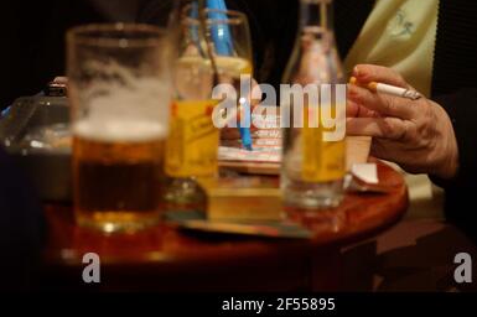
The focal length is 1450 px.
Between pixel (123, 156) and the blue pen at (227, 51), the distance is 216 millimetres.
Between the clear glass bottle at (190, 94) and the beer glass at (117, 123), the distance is 90 millimetres.
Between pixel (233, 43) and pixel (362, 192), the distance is 177 millimetres.
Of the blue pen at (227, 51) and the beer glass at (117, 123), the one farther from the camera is the blue pen.
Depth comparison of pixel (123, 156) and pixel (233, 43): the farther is pixel (233, 43).
